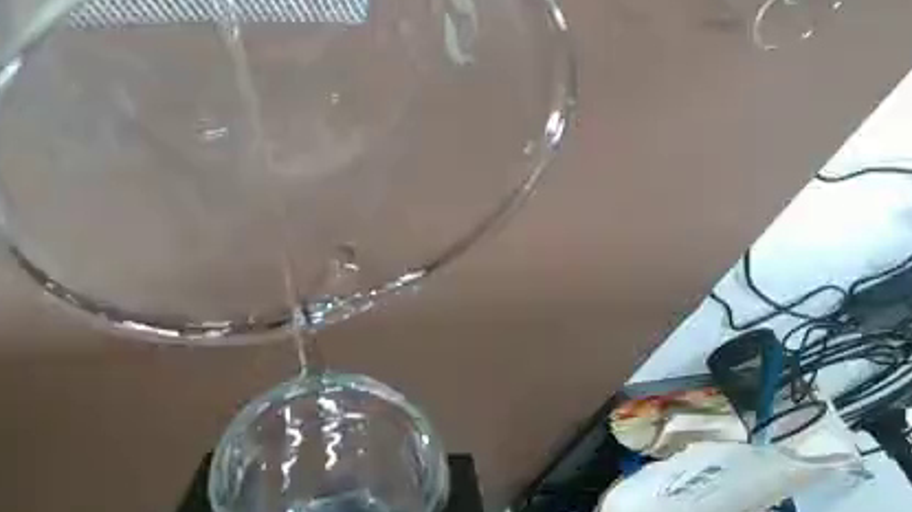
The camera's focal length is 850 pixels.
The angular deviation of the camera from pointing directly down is 58 deg.
